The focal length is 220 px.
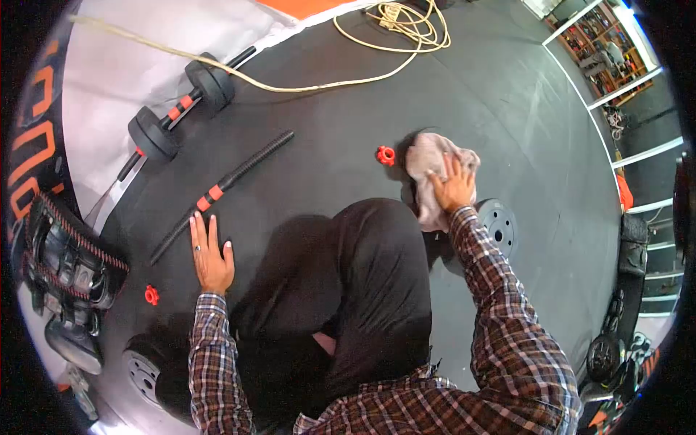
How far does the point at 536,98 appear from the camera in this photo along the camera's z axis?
2.792ft

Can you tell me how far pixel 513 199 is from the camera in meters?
0.639

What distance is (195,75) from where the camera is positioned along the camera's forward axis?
36.5 centimetres

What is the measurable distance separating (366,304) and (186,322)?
1.647 feet

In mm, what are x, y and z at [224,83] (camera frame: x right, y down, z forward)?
(-291, -295, 392)

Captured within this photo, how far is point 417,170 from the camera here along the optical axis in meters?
0.506

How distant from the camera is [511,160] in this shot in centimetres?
68.5

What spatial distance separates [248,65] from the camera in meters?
0.544

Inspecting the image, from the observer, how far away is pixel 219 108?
1.573 ft

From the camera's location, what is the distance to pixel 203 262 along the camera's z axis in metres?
0.403

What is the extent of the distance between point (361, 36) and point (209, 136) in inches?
23.93

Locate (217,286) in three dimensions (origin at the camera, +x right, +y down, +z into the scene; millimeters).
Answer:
(-288, 163, 397)

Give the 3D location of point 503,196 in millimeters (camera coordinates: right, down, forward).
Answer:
(526, -48, 634)

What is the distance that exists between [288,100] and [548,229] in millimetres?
1055

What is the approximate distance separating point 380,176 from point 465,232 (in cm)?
25.2

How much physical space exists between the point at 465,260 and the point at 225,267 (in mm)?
512

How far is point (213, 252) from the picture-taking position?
0.415 meters
